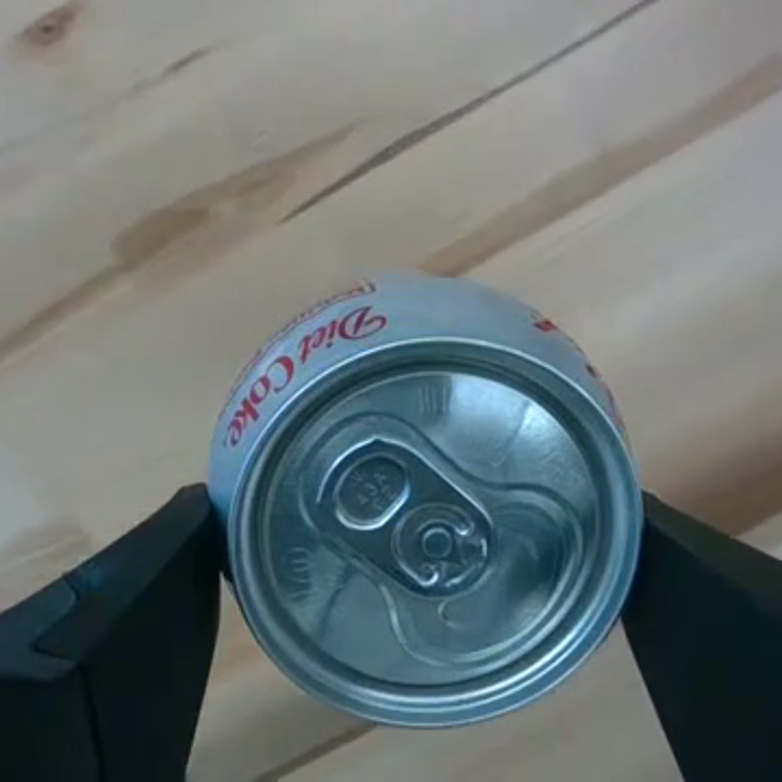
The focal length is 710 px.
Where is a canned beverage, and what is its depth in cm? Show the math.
Position in the image: (422, 476)
Opposite edges: (363, 283), (487, 717)
Span in pixels = √((487 - 363)² + (717 - 283)²) = 451 px
True span ≈ 6.1 cm
Distance from the camera = focal length · true span / span in pixels = 710 · 6.1 / 451 = 9.6 cm
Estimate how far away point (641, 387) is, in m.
0.247
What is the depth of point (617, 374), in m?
0.246
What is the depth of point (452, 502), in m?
0.090
